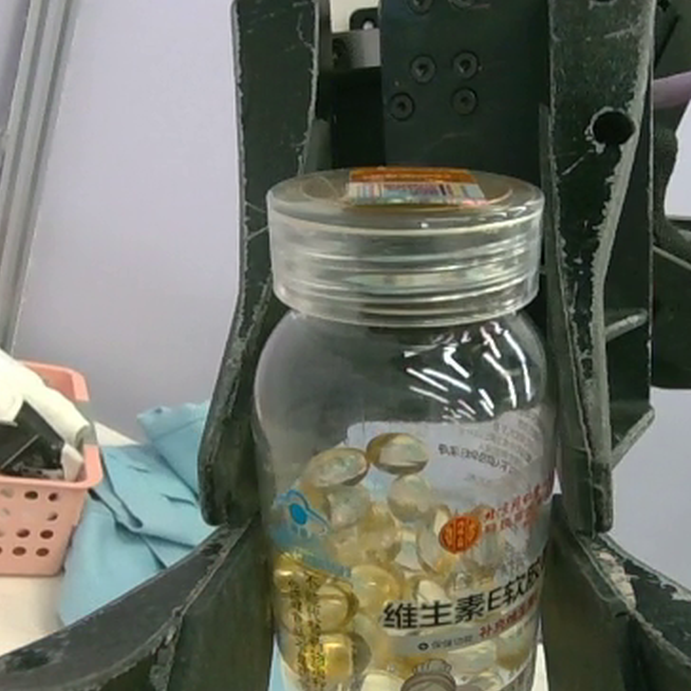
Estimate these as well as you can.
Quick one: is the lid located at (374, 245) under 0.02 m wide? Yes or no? No
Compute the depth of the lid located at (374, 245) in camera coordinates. Around 0.093 m.
